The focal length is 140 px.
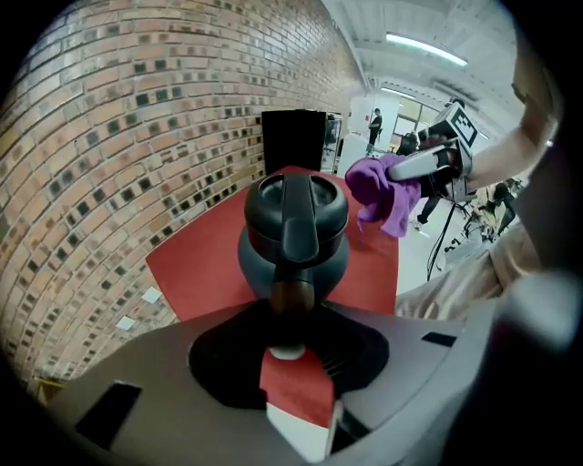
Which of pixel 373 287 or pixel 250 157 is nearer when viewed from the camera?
pixel 373 287

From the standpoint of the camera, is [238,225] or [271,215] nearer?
[271,215]

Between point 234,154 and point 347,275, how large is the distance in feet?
2.582

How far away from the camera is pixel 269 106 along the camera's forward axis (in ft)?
2.335

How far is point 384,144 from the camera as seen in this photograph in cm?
410.7

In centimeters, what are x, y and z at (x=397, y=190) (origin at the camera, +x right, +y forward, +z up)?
(16.4, 16.6, 5.5)

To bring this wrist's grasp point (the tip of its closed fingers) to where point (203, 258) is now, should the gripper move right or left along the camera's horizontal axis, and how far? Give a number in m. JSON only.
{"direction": "left", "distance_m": 0.213}

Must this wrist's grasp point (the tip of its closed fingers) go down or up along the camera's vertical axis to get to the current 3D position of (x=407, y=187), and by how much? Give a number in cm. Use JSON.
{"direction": "up", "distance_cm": 11.8}

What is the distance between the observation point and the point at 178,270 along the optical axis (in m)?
0.275

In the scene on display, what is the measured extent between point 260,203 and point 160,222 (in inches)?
25.83

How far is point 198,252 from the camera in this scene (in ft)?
1.041

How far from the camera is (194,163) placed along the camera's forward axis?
0.520m

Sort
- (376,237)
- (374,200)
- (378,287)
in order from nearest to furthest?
(374,200)
(378,287)
(376,237)

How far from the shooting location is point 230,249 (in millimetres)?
329

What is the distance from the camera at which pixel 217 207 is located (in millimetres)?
457

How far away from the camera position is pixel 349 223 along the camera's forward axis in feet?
1.325

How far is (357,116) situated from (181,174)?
1.747 meters

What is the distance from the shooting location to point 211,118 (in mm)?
480

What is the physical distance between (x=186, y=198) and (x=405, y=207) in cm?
76.7

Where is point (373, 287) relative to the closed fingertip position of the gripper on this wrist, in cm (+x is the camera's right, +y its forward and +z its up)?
(18.3, 14.9, -7.7)

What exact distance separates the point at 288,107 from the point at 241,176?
679 millimetres

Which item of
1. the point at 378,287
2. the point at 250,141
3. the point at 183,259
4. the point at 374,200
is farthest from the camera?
the point at 250,141

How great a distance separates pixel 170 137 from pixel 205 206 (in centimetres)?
37.3

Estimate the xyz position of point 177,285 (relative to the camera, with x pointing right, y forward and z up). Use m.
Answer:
(-0.247, 0.249, -0.130)

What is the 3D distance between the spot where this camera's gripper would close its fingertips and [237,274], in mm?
212

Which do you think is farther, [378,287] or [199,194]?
[199,194]

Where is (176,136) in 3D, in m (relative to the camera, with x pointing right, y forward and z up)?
(-0.437, 0.395, 0.364)
